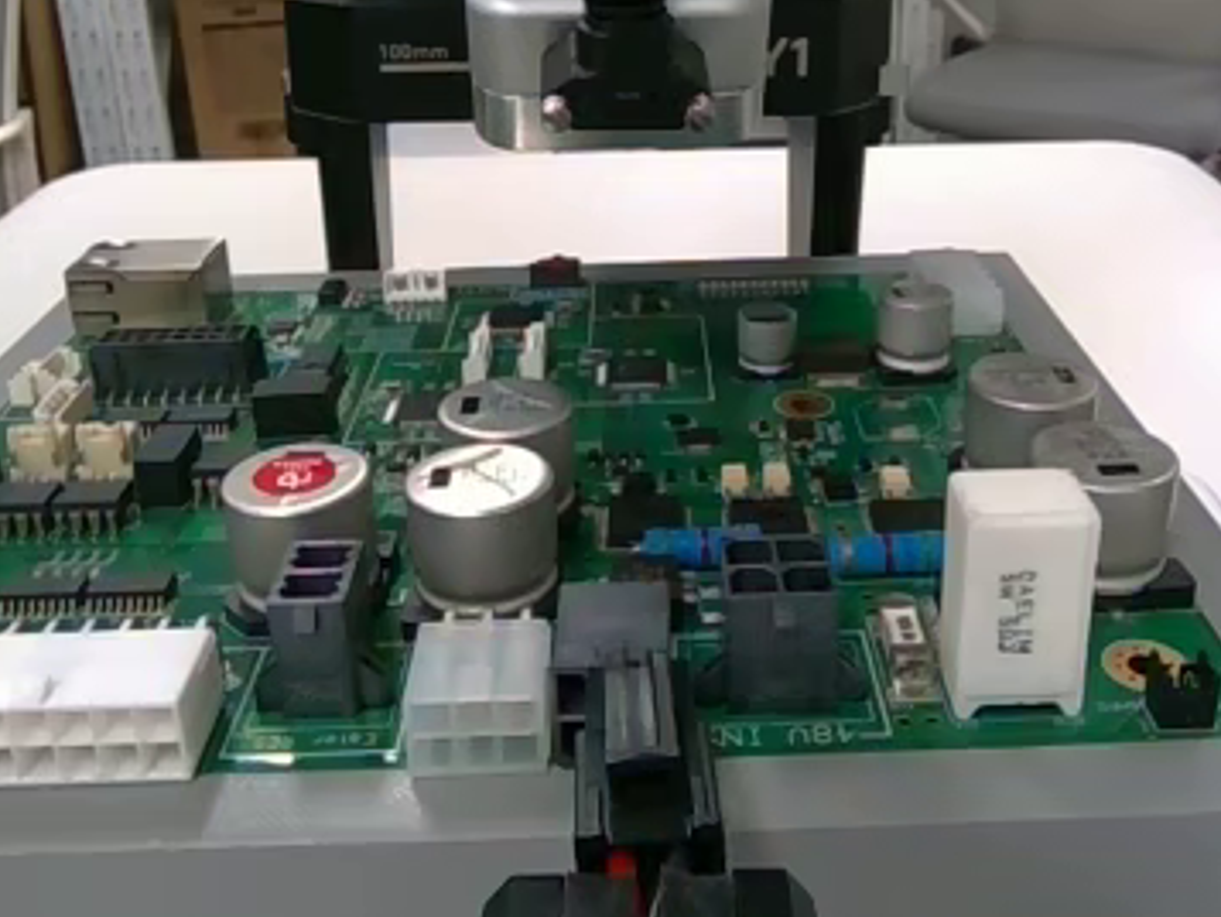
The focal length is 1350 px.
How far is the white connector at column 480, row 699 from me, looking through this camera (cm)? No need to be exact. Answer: Roughly 14 centimetres from the viewpoint.
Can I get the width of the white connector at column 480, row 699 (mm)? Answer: Around 16 millimetres across.
